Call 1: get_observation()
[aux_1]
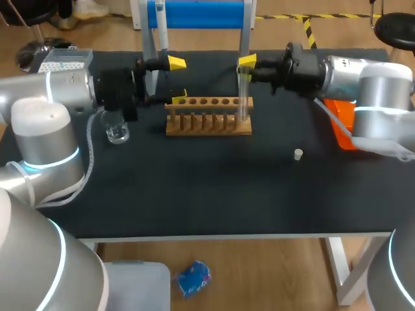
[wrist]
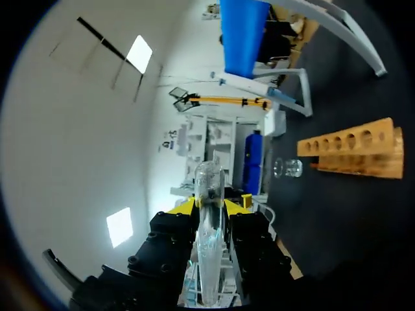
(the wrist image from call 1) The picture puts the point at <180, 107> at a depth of 2.10 meters.
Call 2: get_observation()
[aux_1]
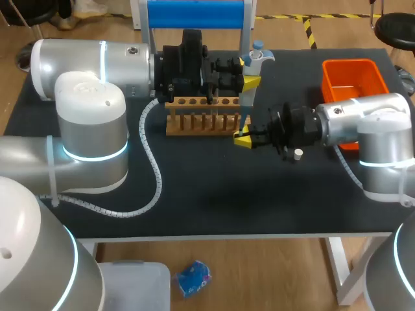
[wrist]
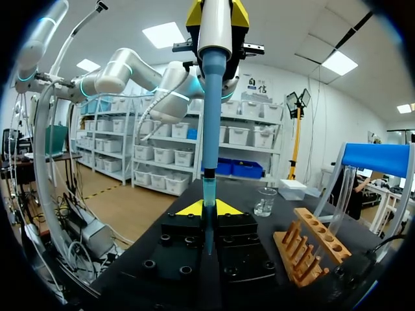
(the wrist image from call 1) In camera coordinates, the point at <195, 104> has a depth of 2.19 meters.
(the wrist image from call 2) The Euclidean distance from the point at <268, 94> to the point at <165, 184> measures 2.38 meters.
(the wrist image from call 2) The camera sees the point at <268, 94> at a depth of 2.22 meters.
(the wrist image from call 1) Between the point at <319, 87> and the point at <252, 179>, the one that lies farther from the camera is the point at <252, 179>.
